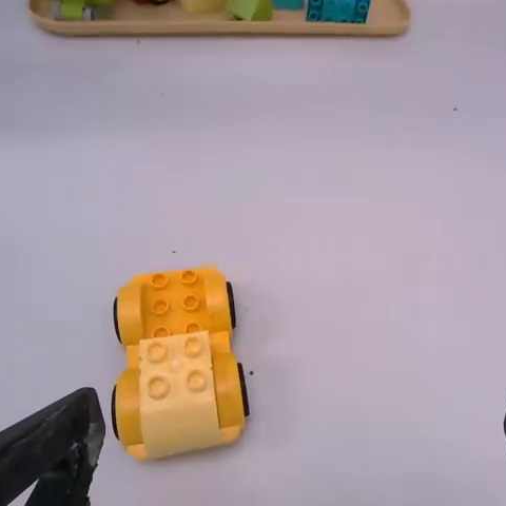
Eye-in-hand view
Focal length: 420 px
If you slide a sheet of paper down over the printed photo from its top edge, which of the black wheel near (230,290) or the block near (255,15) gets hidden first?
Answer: the block
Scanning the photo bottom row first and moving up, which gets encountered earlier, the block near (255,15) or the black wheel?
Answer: the black wheel
